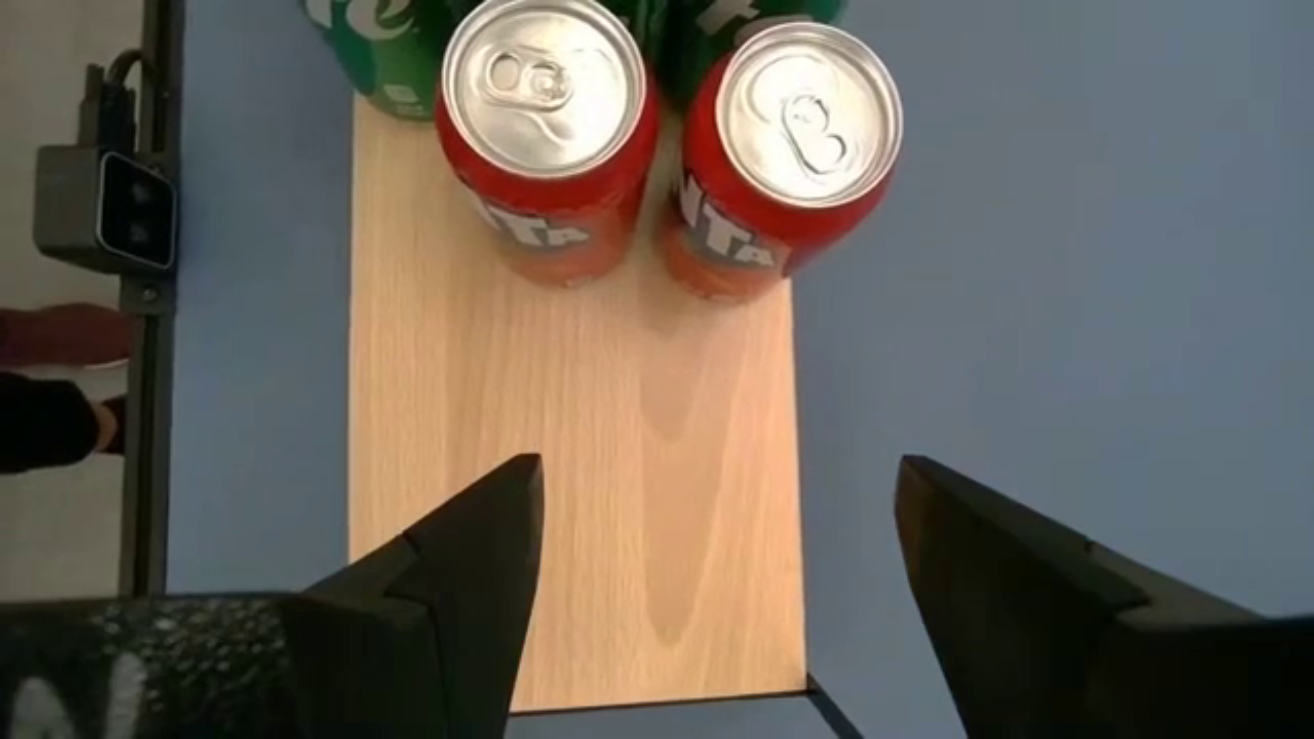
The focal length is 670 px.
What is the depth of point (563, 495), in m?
0.282
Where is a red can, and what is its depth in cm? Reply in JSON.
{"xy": [795, 113], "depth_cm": 18.0}
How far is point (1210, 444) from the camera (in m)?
0.372
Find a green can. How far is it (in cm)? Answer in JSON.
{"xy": [384, 33], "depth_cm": 21.6}
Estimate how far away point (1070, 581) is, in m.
0.066
